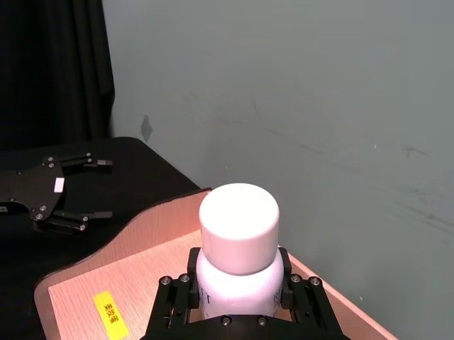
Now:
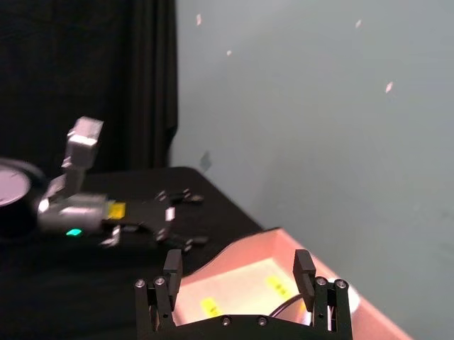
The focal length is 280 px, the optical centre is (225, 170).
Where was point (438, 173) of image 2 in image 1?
[399, 98]
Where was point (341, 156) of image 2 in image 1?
[285, 96]
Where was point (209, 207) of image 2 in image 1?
[148, 177]
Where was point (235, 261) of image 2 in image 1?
[149, 237]
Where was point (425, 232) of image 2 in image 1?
[387, 176]
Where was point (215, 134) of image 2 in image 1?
[151, 93]
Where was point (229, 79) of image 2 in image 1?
[157, 22]
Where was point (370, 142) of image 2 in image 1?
[317, 70]
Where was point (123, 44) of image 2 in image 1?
out of view
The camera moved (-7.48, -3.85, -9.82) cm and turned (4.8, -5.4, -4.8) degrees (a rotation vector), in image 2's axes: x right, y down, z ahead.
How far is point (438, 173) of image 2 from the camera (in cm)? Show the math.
Same point in image 1: (399, 98)
Lens distortion: small
Corrected for the turn = (399, 98) rotated by (-4.8, 5.4, 4.8) degrees = (440, 135)
Disparity in y = 135 - 173 = -38 px
Pixels from centre = 135 - 170 = -35 px
Depth = (focal length * move down - pixels from centre * move ahead) / disparity = (280 * (-3.85) - (-35) * (-9.82)) / (-38) = (-1078 - 343.7) / (-38) = -1421.7 / (-38) = 37.4 cm
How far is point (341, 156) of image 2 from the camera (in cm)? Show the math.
Same point in image 1: (285, 96)
Lens distortion: small
Corrected for the turn = (285, 96) rotated by (-4.8, 5.4, 4.8) degrees = (317, 125)
Disparity in y = 125 - 156 = -31 px
Pixels from centre = 125 - 170 = -45 px
Depth = (focal length * move down - pixels from centre * move ahead) / disparity = (280 * (-3.85) - (-45) * (-9.82)) / (-31) = (-1078 - 441.9) / (-31) = -1519.9 / (-31) = 49.0 cm
